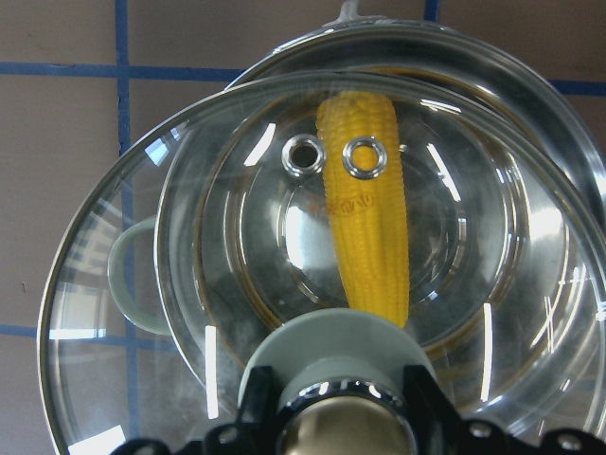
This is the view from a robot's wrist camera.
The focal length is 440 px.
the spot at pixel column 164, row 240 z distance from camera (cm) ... 22.6
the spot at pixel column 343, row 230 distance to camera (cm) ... 25.7
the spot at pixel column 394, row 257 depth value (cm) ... 26.9
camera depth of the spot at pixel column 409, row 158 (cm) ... 24.7
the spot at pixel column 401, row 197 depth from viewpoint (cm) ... 25.3
